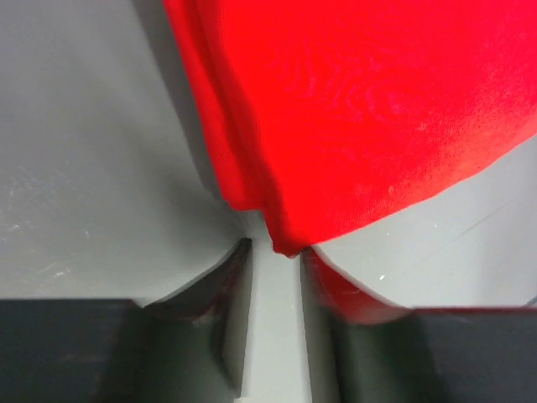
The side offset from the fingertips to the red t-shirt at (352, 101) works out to 0.03 m to the right.
